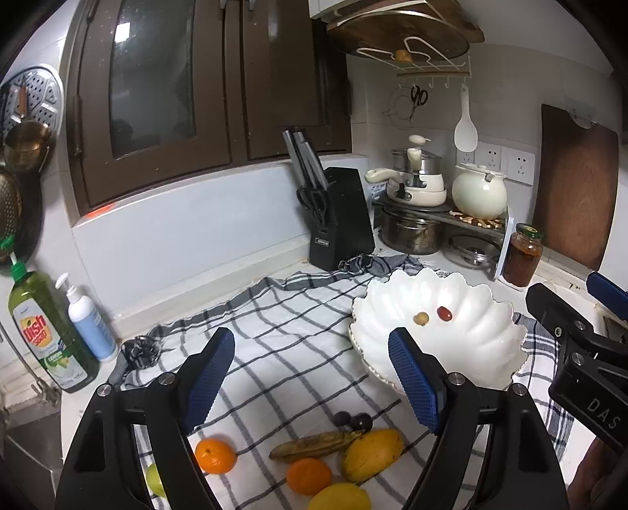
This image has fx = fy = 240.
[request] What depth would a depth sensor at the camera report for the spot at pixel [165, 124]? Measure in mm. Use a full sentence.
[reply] Measured from the camera, the spot at pixel [165, 124] is 375 mm away.
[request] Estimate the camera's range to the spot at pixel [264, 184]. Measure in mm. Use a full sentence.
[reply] The camera's distance to the spot at pixel [264, 184] comes out to 504 mm.
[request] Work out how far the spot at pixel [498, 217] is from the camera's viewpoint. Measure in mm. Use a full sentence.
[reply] From the lens, the spot at pixel [498, 217] is about 483 mm away.
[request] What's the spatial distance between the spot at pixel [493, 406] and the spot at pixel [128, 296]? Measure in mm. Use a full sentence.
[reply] Between the spot at pixel [493, 406] and the spot at pixel [128, 296], the distance is 546 mm.
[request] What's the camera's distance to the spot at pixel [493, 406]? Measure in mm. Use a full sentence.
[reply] The spot at pixel [493, 406] lies at roughly 54 mm from the camera.
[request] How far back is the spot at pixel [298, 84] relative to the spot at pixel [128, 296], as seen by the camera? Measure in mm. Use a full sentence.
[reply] Taking the spot at pixel [128, 296] as the reference, the spot at pixel [298, 84] is farther away by 135 mm.
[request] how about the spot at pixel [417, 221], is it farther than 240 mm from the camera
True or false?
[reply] true
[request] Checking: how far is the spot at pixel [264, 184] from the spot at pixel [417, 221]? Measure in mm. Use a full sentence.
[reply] The estimated distance from the spot at pixel [417, 221] to the spot at pixel [264, 184] is 394 mm.
